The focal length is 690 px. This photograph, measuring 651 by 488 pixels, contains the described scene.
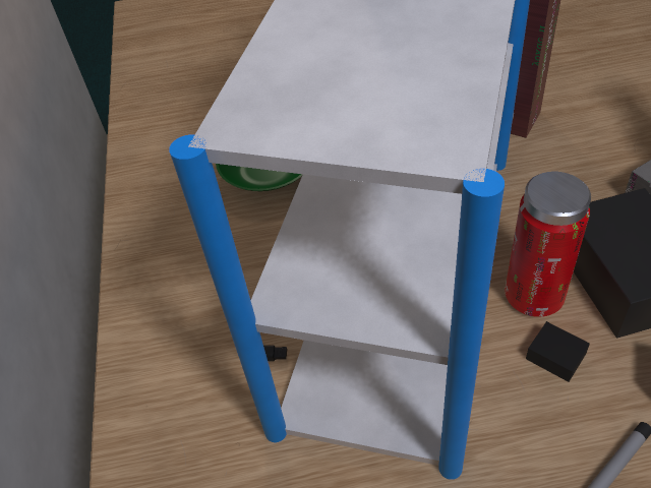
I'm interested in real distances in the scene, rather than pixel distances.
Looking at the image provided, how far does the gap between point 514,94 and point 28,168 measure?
2.038 feet

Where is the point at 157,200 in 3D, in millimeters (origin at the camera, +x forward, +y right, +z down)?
(850, -205, -53)

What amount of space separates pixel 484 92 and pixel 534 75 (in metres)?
0.451

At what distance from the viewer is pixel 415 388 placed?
638 millimetres

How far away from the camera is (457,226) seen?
0.545 m

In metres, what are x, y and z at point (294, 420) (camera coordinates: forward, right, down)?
(0.628, -0.028, 0.160)

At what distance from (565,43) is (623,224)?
417 mm

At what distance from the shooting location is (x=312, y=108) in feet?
1.285

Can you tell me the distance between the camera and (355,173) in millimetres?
360

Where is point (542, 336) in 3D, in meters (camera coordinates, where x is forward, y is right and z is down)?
(0.653, 0.207, 0.088)

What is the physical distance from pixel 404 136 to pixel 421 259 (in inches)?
6.86

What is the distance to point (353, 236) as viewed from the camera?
1.795 feet

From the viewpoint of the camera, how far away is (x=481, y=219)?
1.136ft

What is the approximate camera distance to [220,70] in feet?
3.353

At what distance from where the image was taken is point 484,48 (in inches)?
16.39

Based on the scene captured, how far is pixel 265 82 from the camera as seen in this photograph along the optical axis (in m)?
0.411

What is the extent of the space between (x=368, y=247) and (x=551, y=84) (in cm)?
53.0
